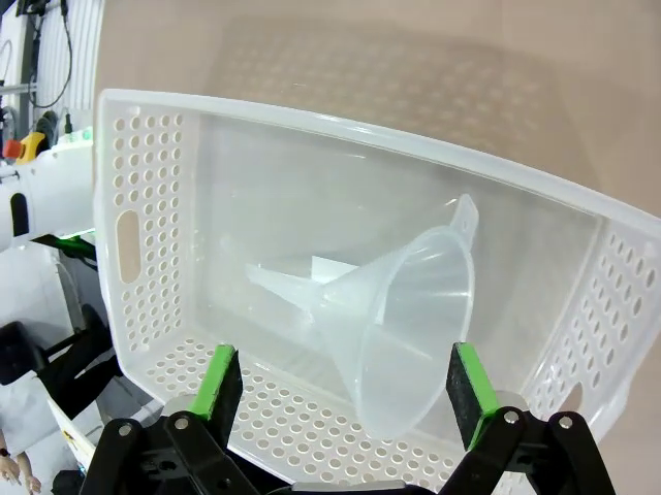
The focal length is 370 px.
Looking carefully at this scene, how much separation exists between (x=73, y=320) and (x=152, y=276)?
2.69 meters

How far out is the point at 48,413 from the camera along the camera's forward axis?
1.43 metres

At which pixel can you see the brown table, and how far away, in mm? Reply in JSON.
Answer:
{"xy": [341, 52], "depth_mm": 187}

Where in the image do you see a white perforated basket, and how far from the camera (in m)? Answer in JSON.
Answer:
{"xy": [341, 133], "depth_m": 0.130}

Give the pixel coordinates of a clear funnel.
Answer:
(403, 310)

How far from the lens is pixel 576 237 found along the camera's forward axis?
0.539ft

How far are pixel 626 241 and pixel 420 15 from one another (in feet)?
0.49

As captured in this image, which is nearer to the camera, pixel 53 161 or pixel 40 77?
pixel 53 161

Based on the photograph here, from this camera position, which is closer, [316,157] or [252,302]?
[316,157]

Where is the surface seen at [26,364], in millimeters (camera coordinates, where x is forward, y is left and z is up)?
(1811, 2070, -752)

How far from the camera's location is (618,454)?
0.18 m

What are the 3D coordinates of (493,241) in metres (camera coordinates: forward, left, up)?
(0.185, -0.084, 0.006)

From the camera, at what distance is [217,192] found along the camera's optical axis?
0.25 m

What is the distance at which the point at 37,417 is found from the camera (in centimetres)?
136.4

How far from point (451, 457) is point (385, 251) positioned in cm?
16.2

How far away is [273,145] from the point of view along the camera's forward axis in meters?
0.22

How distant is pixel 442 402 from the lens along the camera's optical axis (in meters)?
0.23

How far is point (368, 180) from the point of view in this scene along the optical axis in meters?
0.20

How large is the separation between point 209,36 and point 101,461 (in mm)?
252

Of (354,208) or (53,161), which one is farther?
(53,161)
